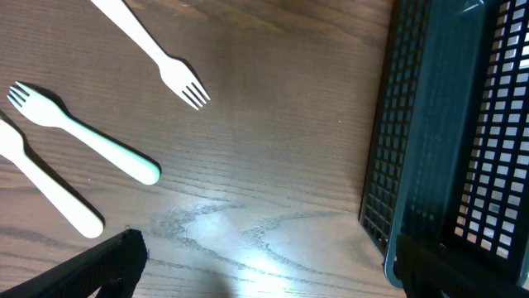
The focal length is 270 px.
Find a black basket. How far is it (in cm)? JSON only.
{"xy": [447, 185], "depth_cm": 30.1}
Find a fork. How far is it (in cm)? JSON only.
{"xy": [34, 104], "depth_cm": 24.9}
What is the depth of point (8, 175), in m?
0.260
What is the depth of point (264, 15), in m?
0.266
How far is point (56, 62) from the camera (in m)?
0.253
